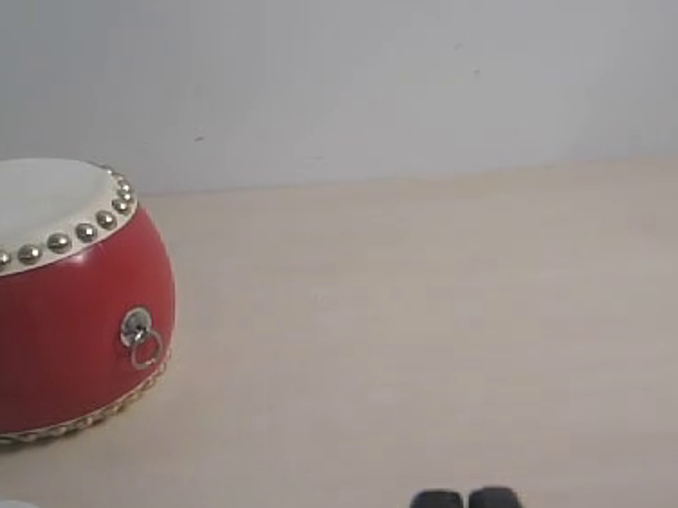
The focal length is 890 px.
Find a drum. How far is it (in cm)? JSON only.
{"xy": [20, 298], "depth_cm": 37.8}
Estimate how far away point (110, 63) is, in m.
0.635
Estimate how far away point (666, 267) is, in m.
0.544
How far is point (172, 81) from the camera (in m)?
0.644
